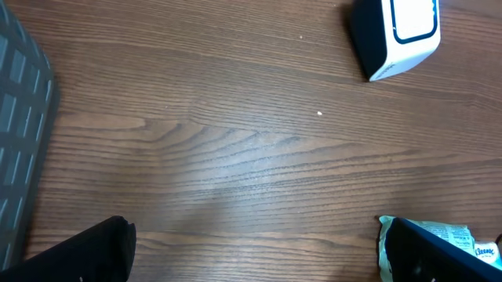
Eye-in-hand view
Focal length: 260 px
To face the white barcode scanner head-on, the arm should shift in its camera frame up.
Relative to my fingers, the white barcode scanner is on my right.
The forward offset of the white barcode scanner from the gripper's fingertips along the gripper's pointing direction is 26.4 centimetres.
